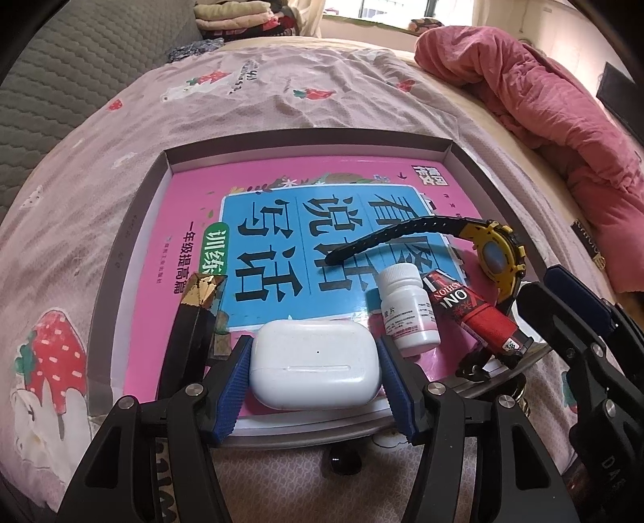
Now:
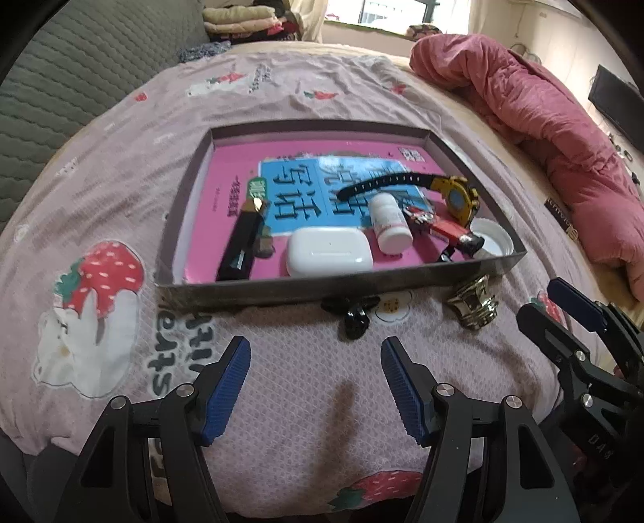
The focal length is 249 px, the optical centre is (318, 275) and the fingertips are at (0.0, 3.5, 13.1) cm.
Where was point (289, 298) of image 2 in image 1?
[251, 443]
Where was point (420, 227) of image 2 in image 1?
[447, 312]
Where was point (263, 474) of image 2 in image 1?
out of view
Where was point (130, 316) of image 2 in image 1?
[81, 423]
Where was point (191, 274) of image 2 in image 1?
[132, 390]
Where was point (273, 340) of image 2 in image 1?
[239, 477]
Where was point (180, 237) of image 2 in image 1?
[117, 330]
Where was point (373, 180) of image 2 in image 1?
[382, 231]
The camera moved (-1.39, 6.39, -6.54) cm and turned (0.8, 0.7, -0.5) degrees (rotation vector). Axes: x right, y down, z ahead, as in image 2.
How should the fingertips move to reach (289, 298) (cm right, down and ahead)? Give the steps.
Match in image 1: (251, 443)
Lens distortion: too large to triangulate
Depth by eye: about 15.9 cm
Right of the camera = (x - centre x) * depth / focal length = (289 - 318) * 15.9 / 249 = -1.9 cm
Down from the camera = (y - centre y) * depth / focal length = (298 - 275) * 15.9 / 249 = 1.5 cm
From the fingertips = (right, down, depth) - fingertips = (-1.9, 1.5, 15.9) - (0.0, 3.5, 13.1) = (-1.9, -2.0, 2.8) cm
Between the fingers? no
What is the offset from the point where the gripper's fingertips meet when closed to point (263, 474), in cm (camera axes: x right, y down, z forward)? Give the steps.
Match in image 1: out of view, so can't triangulate
Depth by eye: about 11.3 cm
Right of the camera: about -3.3 cm
Down from the camera: about 12.1 cm
From the fingertips = (right, down, depth) - fingertips = (-3.3, 12.1, 11.3) - (0.0, 3.5, 13.1) = (-3.3, 8.6, -1.8) cm
Between the fingers? no
